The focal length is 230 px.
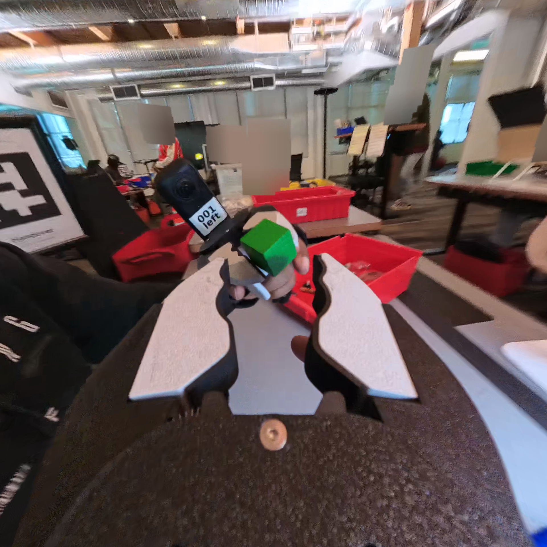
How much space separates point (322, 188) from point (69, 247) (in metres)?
1.00

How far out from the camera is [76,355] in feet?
1.09

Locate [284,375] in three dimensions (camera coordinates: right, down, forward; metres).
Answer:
(0.018, 0.171, 0.383)

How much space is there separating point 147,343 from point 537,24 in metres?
6.17

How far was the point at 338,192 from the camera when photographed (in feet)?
3.45

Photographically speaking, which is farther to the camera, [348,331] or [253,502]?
[348,331]

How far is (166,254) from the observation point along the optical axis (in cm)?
82.6

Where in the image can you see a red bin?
(393, 266)

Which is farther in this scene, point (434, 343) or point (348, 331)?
point (434, 343)

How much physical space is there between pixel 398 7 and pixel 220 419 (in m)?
5.17

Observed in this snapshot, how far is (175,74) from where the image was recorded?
4801 mm

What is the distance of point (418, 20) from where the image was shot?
10.857 ft

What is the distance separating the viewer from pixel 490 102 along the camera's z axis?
1.47 meters

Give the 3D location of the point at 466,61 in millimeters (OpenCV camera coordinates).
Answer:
(3415, -3748, 4066)

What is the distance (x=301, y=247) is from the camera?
21.8cm

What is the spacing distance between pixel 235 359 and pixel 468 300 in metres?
0.62

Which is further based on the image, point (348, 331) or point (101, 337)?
point (101, 337)

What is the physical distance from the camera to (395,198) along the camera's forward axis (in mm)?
3891
